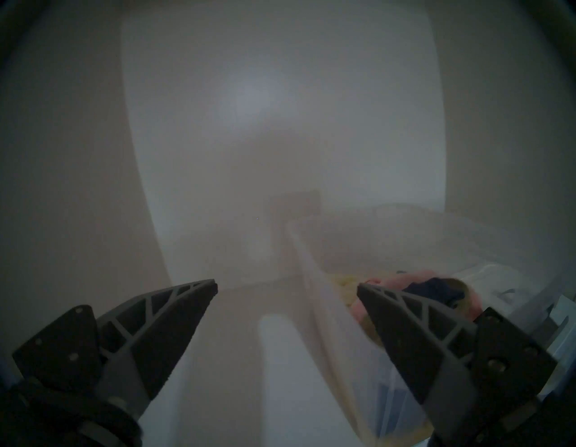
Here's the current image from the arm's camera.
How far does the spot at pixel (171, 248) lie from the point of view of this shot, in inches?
24.1 in
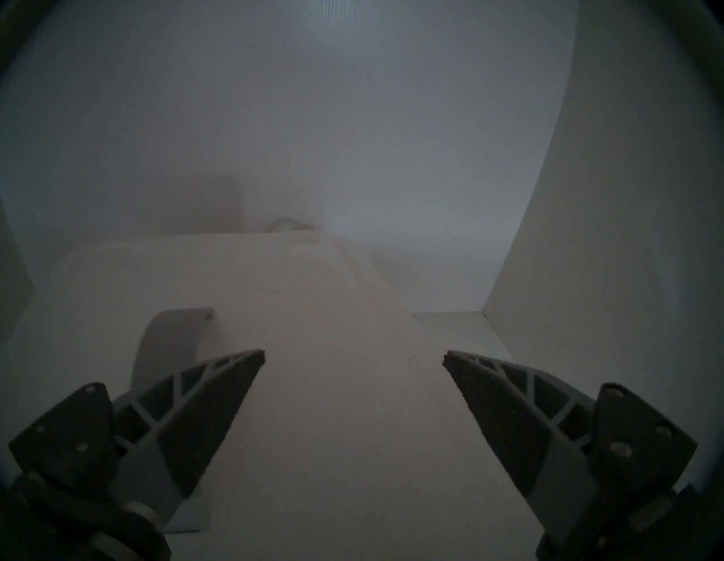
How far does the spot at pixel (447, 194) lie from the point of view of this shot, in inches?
16.8 in
